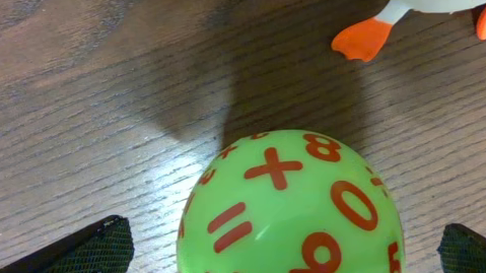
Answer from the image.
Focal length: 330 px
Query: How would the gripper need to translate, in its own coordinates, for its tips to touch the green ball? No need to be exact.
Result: Head 0 centimetres right, 2 centimetres up and 2 centimetres back.
